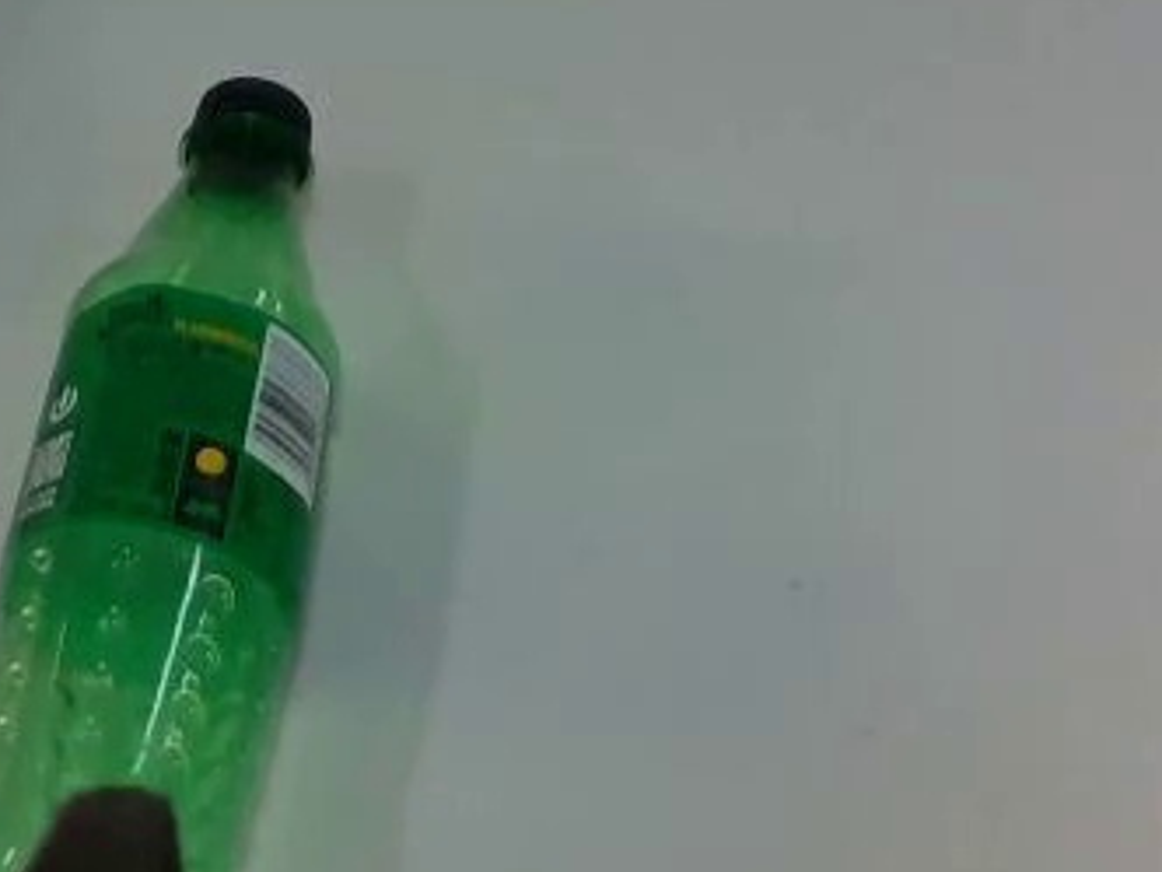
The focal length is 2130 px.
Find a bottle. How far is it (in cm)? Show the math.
Pixel: (159, 548)
Endpoints: (11, 539), (301, 605)
Size in pixels = sqrt((301 - 11)**2 + (605 - 539)**2) = 297 px
True size ~ 5.8 cm
Distance from the camera = focal length * true size / size in pixels = 2130 * 5.8 / 297 = 41.6 cm
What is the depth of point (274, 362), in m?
0.434
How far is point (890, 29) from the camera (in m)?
0.569
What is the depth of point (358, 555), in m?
0.468
